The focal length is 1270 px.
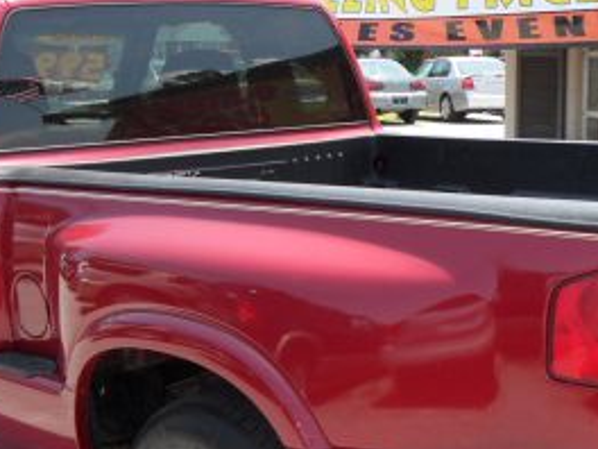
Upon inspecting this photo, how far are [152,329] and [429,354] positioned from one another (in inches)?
36.1

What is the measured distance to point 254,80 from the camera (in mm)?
5045

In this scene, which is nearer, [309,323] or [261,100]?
[309,323]

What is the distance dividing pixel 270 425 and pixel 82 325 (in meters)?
0.77

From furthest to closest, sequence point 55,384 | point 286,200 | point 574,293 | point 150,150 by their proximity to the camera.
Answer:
point 150,150
point 55,384
point 286,200
point 574,293

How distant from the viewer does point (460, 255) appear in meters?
2.75

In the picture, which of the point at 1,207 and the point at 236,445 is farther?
the point at 1,207

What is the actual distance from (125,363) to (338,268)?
1.07 metres

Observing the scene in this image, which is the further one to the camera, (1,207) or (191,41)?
(191,41)

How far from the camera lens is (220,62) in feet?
16.2

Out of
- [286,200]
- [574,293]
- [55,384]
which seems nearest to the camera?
[574,293]

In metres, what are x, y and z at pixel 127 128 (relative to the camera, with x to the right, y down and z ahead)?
(-0.62, -0.35, 4.70)

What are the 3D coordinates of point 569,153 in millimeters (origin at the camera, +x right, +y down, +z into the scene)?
(1013, -266, 4767)

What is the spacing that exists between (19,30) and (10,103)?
251 mm

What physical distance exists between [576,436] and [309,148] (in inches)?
104

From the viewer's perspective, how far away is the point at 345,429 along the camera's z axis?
9.66 ft

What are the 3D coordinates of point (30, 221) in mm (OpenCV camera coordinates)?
(-814, -8, 3888)

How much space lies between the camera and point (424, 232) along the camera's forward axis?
283cm

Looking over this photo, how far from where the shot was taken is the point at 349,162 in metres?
5.26

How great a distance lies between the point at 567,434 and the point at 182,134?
8.33 feet

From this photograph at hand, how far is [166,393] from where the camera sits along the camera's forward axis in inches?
158

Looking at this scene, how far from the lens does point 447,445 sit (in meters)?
2.79

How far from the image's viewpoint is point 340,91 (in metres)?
5.34
